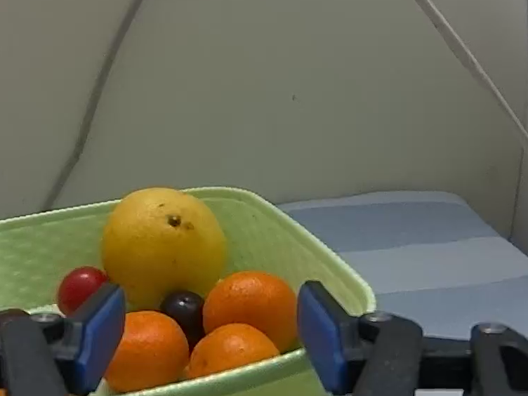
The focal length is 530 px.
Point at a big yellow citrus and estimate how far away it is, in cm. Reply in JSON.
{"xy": [163, 248], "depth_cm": 24.8}
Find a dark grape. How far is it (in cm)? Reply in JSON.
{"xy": [183, 308], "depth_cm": 23.5}
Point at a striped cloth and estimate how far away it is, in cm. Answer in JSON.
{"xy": [397, 226], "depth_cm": 36.7}
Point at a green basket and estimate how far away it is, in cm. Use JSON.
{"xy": [295, 236], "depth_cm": 24.4}
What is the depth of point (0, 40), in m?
0.392
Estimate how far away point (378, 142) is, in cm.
41.5
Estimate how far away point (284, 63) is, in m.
0.396
